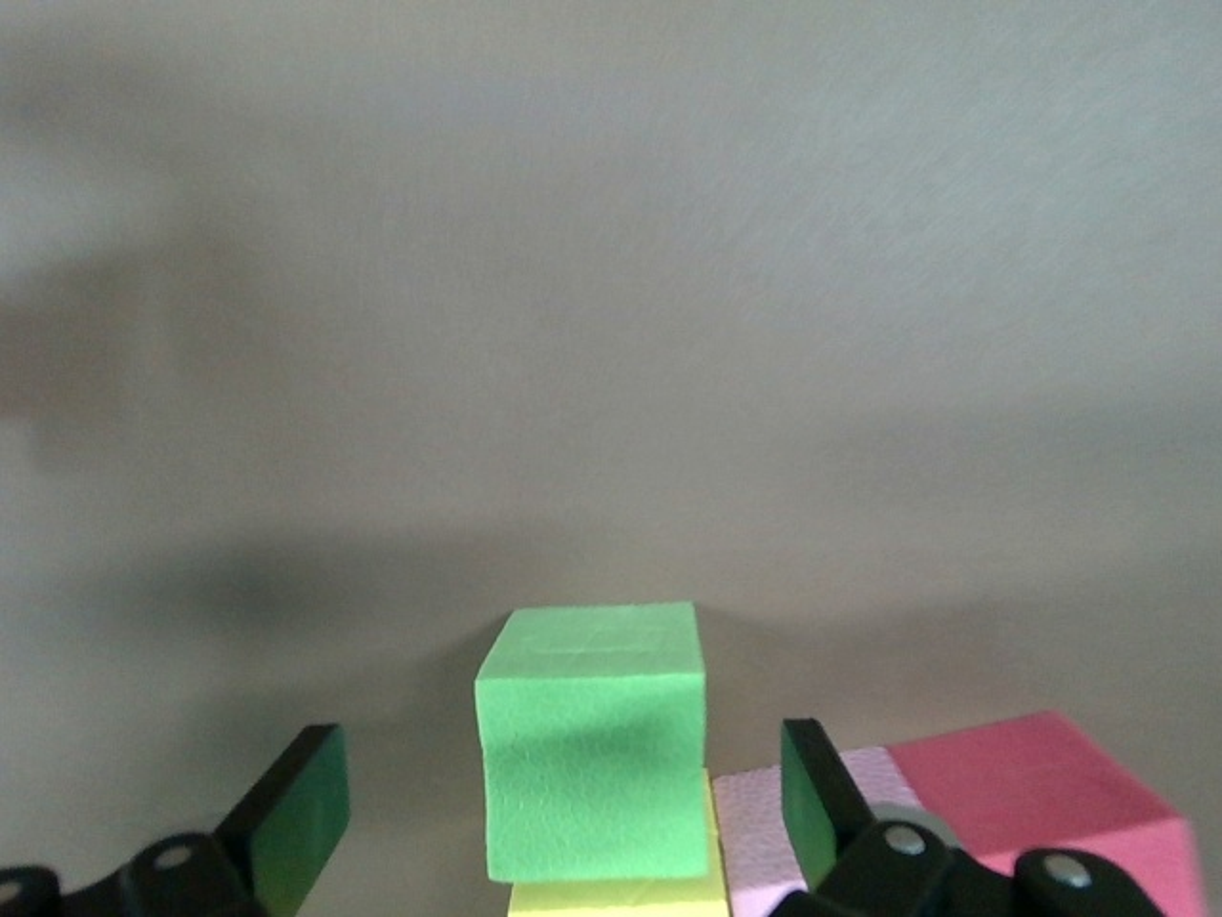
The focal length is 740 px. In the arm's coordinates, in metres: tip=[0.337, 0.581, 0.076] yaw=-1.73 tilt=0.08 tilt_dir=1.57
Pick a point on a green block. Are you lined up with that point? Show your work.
Green block: at (587, 692)
Spot straight below the gripper: (580, 682)
Error right in the image ~ 0.001 m
Error up in the image ~ -0.003 m
Image right, in the arm's axes = (cos(yaw), sin(yaw)) = (cos(-1.73), sin(-1.73)) = (-0.159, -0.987)
Image up, in the arm's axes = (-sin(yaw), cos(yaw)) = (0.987, -0.159)
Move = error right * image right + error up * image up = 0.001 * (-0.159, -0.987) + (-0.003) * (0.987, -0.159) = (-0.003, -0.001) m
Target = tip + move = (0.337, 0.581) + (-0.003, -0.001) = (0.334, 0.580) m
Length of the move = sqrt((-0.003)**2 + (-0.001)**2) = 0.003 m
Lined up (within 0.02 m)? 0.003 < 0.02, so yes
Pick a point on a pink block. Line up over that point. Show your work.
Pink block: at (1016, 784)
Spot straight below the gripper: (580, 682)
Error right in the image ~ 0.129 m
Error up in the image ~ -0.048 m
Image right, in the arm's axes = (cos(yaw), sin(yaw)) = (cos(-1.73), sin(-1.73)) = (-0.159, -0.987)
Image up, in the arm's axes = (-sin(yaw), cos(yaw)) = (0.987, -0.159)
Move = error right * image right + error up * image up = 0.129 * (-0.159, -0.987) + (-0.048) * (0.987, -0.159) = (-0.068, -0.120) m
Target = tip + move = (0.337, 0.581) + (-0.068, -0.120) = (0.269, 0.461) m
Length of the move = sqrt((-0.068)**2 + (-0.120)**2) = 0.138 m
Lined up before moving (within 0.02 m)? 0.138 >= 0.02, so no
